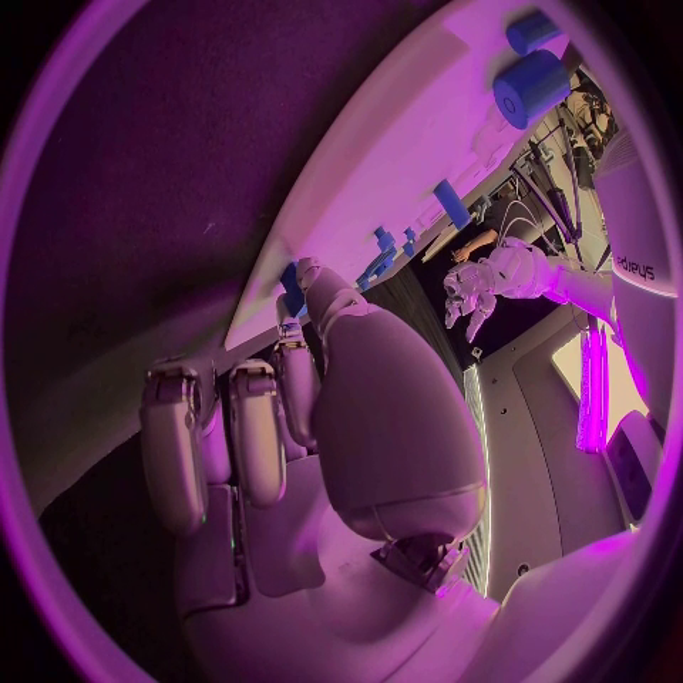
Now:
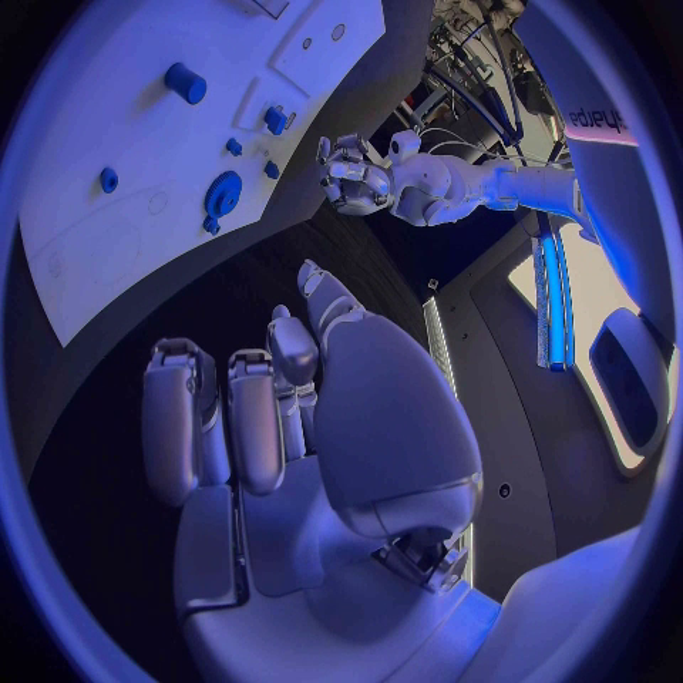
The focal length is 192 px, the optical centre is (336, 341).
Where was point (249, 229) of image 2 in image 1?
hidden
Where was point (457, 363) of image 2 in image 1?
[493, 437]
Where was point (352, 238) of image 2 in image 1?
[409, 295]
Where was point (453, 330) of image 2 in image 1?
[492, 403]
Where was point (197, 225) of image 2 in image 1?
[354, 278]
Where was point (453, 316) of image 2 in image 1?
[494, 388]
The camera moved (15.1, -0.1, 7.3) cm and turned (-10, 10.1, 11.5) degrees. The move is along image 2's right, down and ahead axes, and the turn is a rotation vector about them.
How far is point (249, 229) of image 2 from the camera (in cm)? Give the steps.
In image 1: hidden, so can't triangulate
Estimated depth ≈ 37.9 cm
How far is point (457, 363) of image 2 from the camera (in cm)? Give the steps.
In image 1: (493, 437)
Lens distortion: too large to triangulate
Estimated depth ≈ 180.5 cm
